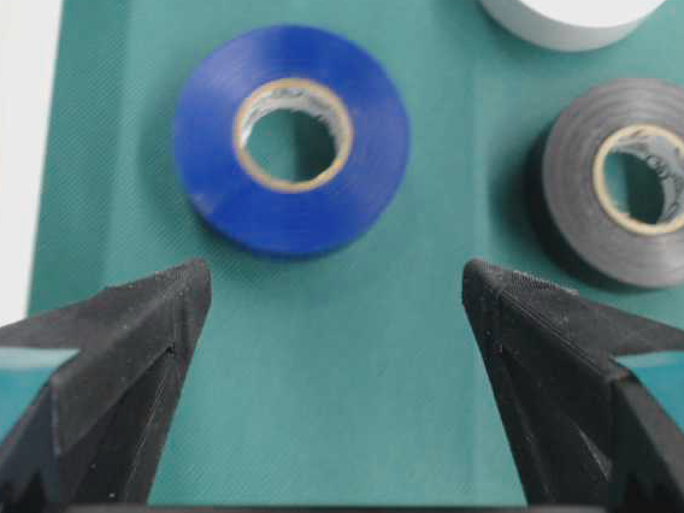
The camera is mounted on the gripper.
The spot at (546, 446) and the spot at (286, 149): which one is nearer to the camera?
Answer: the spot at (546, 446)
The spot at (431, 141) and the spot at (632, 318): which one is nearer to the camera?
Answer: the spot at (632, 318)
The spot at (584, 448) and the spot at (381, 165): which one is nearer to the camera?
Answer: the spot at (584, 448)
